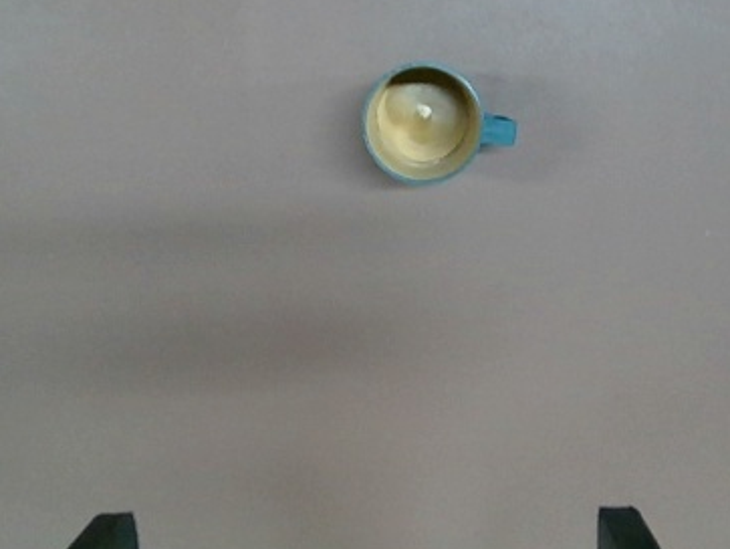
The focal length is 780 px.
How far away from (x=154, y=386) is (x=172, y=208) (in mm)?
159

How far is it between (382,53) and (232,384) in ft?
1.009

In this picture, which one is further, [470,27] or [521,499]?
[521,499]

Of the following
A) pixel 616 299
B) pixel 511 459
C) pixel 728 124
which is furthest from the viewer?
pixel 511 459

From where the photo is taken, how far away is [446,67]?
1.990 ft

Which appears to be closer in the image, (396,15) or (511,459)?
(396,15)

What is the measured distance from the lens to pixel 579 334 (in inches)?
25.53

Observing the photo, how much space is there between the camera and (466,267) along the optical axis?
643 mm

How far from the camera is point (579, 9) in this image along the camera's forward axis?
1.914 feet

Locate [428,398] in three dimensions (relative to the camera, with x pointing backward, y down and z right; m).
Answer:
(-0.675, 0.106, 0.056)

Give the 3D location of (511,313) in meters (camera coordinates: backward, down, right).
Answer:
(-0.650, 0.032, 0.123)

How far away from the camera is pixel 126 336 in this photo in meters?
0.687

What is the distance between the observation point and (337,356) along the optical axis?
67.3 cm

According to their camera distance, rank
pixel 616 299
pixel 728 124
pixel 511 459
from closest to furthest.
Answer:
1. pixel 728 124
2. pixel 616 299
3. pixel 511 459

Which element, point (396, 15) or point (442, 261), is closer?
point (396, 15)

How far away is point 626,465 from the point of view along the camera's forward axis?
0.674m

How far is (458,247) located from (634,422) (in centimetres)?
21.7

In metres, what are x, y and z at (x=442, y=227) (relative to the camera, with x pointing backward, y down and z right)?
(-0.637, -0.039, 0.065)

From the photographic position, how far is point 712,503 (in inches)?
26.57

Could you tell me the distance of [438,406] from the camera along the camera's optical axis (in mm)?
677

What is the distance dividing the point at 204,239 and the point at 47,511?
0.301m

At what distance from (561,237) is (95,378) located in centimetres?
41.8

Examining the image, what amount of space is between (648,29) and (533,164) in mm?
136
